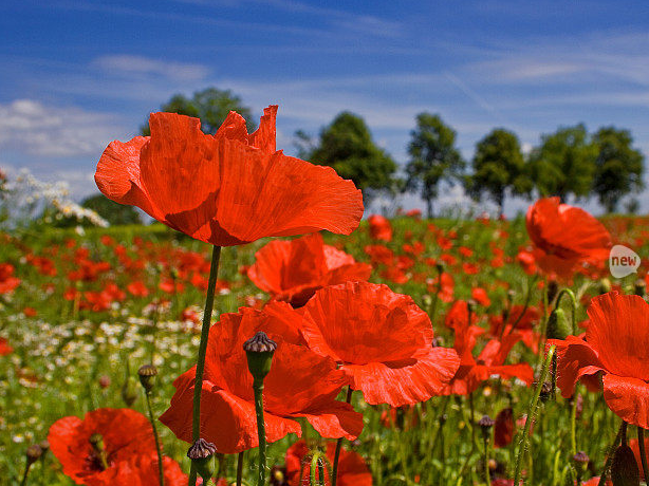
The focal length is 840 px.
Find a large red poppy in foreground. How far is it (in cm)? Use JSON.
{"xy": [226, 182], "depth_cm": 28.8}
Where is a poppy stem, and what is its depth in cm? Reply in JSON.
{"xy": [525, 443], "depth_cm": 30.1}
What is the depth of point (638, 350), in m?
0.308
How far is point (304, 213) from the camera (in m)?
0.300
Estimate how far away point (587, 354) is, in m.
0.311
